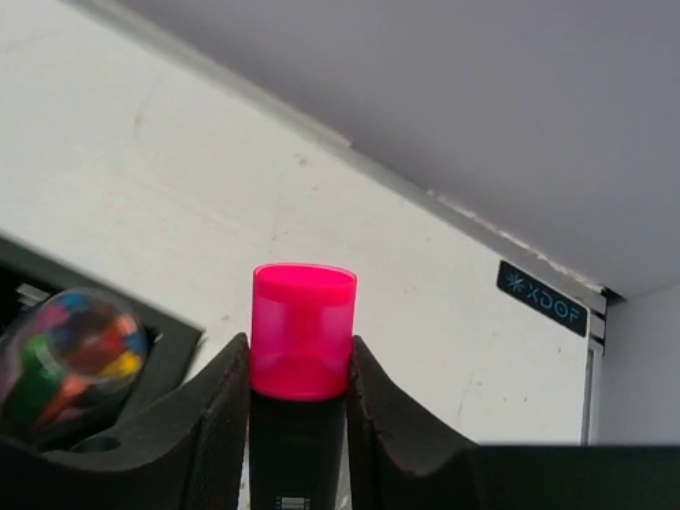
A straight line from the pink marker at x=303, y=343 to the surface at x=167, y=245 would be 27 cm long.
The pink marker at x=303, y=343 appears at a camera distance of 13 cm.
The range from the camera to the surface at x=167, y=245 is 37 cm.
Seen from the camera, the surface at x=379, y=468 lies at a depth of 7 cm.
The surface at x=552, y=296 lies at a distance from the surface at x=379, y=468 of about 50 cm.
